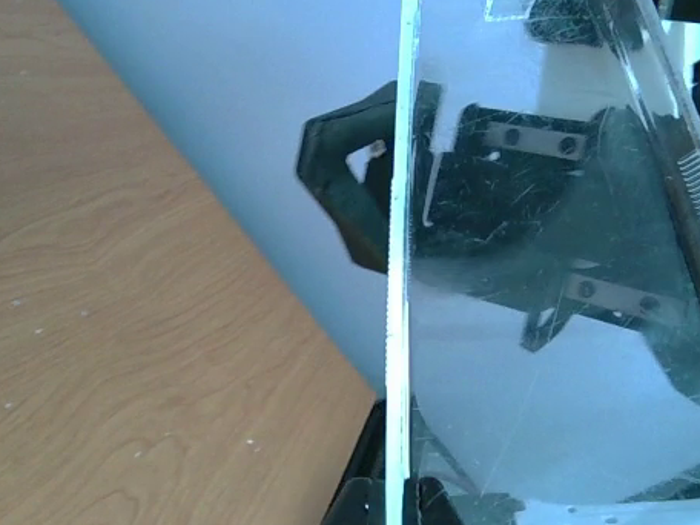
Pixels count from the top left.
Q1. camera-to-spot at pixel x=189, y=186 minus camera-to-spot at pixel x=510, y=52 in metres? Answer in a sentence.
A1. The additional distance from the camera to the spot at pixel x=189, y=186, beyond the spot at pixel x=510, y=52, is 0.45 metres.

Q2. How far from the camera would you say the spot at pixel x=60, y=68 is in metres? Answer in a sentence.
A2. Relative to the camera, the spot at pixel x=60, y=68 sits at a depth of 0.60 metres.

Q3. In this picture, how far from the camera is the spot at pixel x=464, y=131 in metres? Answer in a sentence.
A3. From the viewpoint of this photo, the spot at pixel x=464, y=131 is 0.19 metres away.

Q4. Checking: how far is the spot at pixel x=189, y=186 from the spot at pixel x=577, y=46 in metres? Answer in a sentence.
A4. The segment joining the spot at pixel x=189, y=186 and the spot at pixel x=577, y=46 has a length of 0.52 metres.

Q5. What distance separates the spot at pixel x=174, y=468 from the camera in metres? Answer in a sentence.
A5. From the viewpoint of this photo, the spot at pixel x=174, y=468 is 0.42 metres away.

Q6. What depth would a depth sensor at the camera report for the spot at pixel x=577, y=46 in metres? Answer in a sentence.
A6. From the lens, the spot at pixel x=577, y=46 is about 0.20 metres away.

